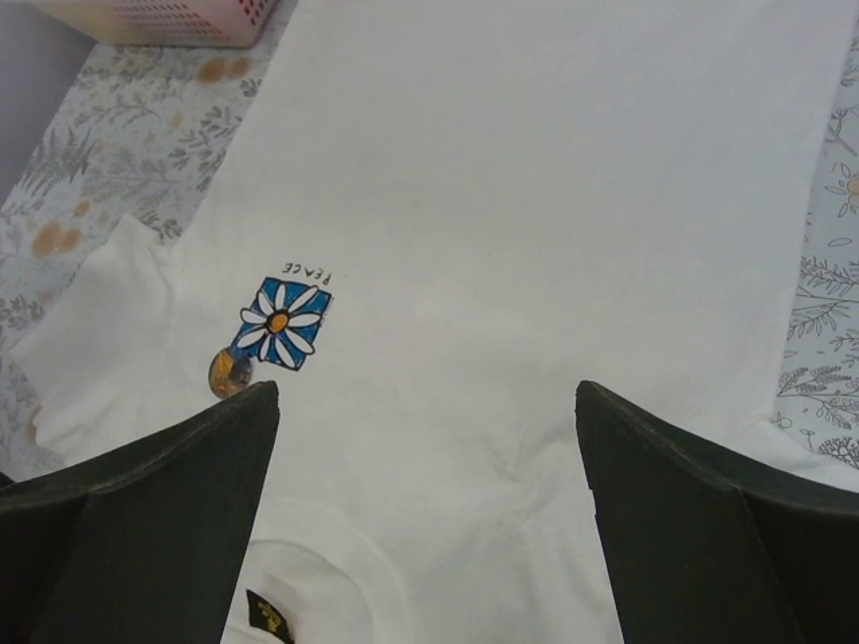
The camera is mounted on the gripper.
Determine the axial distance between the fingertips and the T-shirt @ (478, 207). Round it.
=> approx. 25 cm
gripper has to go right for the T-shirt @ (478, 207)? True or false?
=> true
